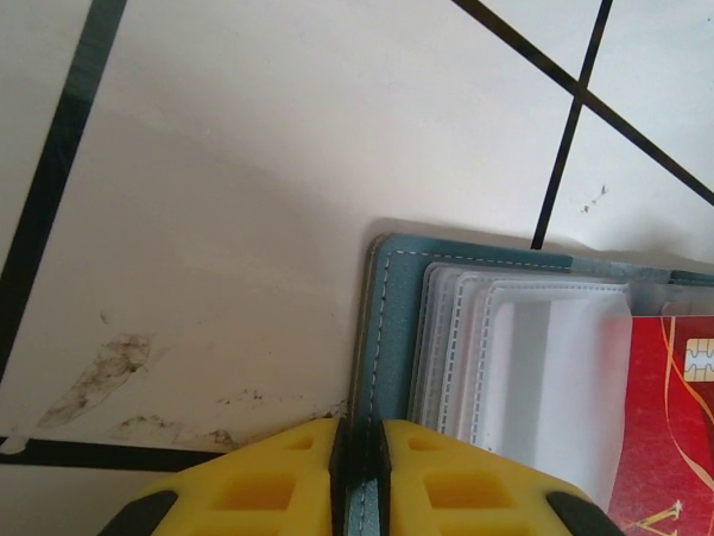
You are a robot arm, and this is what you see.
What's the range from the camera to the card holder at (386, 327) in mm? 92
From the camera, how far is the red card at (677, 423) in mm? 117
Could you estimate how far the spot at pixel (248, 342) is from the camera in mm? 82
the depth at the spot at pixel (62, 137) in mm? 65
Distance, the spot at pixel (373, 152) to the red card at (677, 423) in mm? 102
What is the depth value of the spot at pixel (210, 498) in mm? 64
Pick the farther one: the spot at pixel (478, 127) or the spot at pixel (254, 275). spot at pixel (478, 127)
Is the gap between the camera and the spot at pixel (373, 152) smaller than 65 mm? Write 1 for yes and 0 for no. 0
